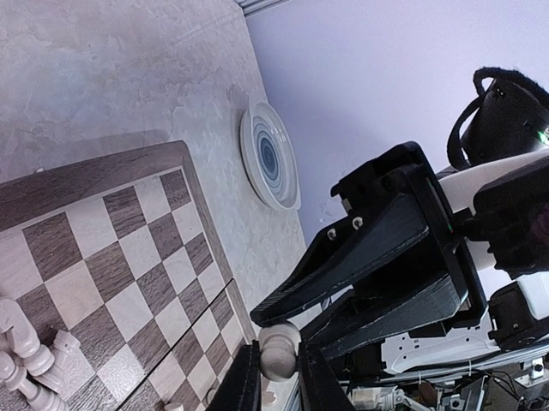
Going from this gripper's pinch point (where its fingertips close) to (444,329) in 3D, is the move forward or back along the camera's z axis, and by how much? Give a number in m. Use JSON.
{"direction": "forward", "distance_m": 0.036}

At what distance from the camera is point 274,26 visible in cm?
62.5

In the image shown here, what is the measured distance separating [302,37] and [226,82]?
301 mm

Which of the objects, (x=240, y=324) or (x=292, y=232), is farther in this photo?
(x=292, y=232)

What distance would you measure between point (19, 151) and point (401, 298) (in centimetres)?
21.9

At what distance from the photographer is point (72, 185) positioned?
15.1 cm

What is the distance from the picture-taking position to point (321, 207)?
27.05 inches

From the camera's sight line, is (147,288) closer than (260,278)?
Yes

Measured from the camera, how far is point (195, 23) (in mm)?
364

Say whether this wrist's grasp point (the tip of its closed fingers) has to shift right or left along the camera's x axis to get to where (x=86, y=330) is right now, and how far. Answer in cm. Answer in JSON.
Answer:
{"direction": "left", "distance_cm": 10.8}

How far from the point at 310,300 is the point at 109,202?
0.145 meters

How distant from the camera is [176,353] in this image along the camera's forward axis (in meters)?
0.200

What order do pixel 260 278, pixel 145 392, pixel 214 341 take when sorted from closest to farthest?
pixel 145 392 < pixel 214 341 < pixel 260 278

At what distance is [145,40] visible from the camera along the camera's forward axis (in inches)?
10.41

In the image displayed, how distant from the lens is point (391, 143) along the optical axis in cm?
60.3

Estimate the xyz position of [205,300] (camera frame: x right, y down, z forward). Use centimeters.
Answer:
(-6.0, 8.1, 24.8)

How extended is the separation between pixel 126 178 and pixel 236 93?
0.996 ft

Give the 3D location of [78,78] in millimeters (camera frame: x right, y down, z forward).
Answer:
(-152, -99, 185)

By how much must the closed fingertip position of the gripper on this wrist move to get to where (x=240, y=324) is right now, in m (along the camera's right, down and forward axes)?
(-0.037, 0.070, 0.198)

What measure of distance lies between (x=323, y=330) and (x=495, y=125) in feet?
0.510

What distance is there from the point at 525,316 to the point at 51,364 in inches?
20.33

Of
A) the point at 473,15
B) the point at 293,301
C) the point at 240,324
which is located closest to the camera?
the point at 293,301

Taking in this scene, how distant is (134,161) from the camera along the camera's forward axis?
20.4cm

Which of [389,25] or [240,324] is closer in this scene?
[240,324]

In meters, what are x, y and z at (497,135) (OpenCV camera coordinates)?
(0.135, -0.043, 0.147)

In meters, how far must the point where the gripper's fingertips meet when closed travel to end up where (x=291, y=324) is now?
0.012

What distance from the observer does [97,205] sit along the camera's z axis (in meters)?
0.167
